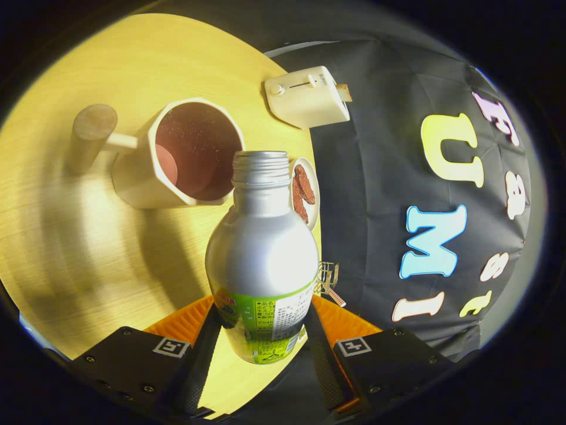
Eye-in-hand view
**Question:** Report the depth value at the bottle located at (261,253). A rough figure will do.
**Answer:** The bottle located at (261,253) sits 3 inches from the camera.

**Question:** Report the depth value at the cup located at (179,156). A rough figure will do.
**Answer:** The cup located at (179,156) sits 7 inches from the camera.

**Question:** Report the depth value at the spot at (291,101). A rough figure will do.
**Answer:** The spot at (291,101) sits 14 inches from the camera.

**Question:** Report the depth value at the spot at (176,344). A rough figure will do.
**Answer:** The spot at (176,344) sits 2 inches from the camera.

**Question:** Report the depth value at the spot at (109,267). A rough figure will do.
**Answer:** The spot at (109,267) sits 5 inches from the camera.

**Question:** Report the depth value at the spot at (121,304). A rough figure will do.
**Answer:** The spot at (121,304) sits 5 inches from the camera.

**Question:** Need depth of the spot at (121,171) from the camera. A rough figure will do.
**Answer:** The spot at (121,171) appears at a camera distance of 4 inches.

